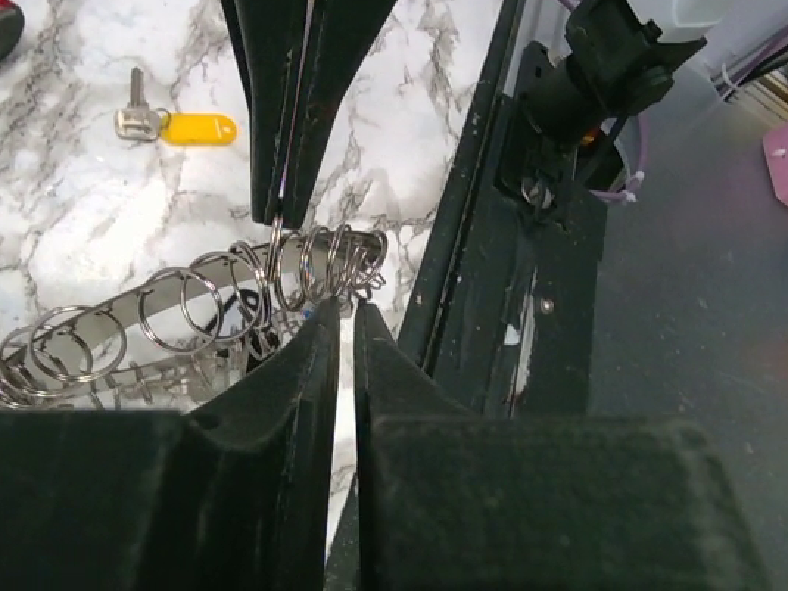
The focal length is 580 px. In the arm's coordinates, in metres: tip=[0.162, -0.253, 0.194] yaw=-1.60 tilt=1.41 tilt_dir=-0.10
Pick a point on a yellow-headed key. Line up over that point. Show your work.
Yellow-headed key: pixel (183, 130)
Where the gripper would land: (209, 439)
Error right in the image ≈ -0.043 m
Error up in the image ≈ 0.179 m
Image right, in the arm's axes = (cos(yaw), sin(yaw)) = (cos(-1.60), sin(-1.60)) = (-0.029, -1.000)
Image up, in the arm's axes = (-sin(yaw), cos(yaw)) = (1.000, -0.029)
Move = error right * image right + error up * image up = -0.043 * (-0.029, -1.000) + 0.179 * (1.000, -0.029) = (0.180, 0.038) m
Target = tip + move = (0.162, -0.253) + (0.180, 0.038) = (0.342, -0.215) m
Distance to move = sqrt(0.180^2 + 0.038^2) = 0.184 m
Lined up before moving (within 0.02 m)? 0.184 >= 0.02, so no
